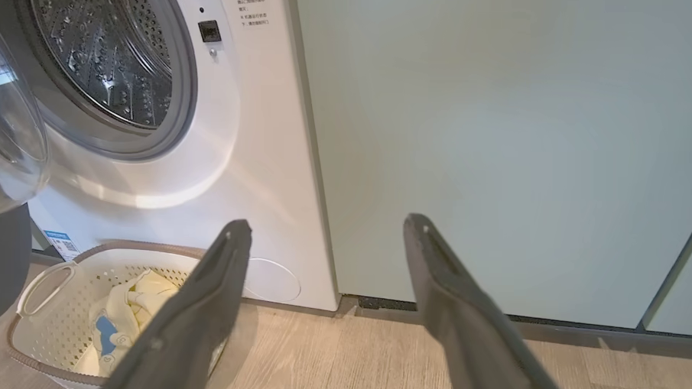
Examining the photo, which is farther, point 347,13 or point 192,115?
point 192,115

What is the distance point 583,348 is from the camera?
1.941 ft

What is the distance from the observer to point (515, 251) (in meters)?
0.474

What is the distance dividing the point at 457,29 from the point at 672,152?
24.2 centimetres

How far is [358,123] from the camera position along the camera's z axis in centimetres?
40.6

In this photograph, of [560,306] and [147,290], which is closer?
[560,306]

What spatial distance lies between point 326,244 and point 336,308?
0.148m

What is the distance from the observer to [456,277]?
8.0cm

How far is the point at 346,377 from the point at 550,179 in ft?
1.305

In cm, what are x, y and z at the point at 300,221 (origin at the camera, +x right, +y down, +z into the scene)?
(-6.4, 3.8, 51.6)

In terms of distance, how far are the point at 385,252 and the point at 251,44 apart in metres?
0.314

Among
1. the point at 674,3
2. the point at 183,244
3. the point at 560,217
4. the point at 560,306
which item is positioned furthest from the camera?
the point at 183,244

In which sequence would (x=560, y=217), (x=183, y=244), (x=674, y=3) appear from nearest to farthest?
(x=674, y=3) → (x=560, y=217) → (x=183, y=244)

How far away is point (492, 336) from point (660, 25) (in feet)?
1.204

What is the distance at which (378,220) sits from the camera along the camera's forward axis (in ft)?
1.593

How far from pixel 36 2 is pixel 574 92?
680mm

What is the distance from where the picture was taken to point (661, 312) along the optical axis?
0.488 m

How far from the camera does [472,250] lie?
48.6 cm

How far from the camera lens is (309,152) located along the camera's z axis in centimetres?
44.2

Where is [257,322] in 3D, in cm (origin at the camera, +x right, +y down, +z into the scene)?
(-15.7, 22.6, 65.9)

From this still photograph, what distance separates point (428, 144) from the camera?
0.406m

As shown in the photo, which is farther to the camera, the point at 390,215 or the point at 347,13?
the point at 390,215

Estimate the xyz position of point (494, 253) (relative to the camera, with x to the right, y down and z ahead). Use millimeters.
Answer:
(186, 75, 482)
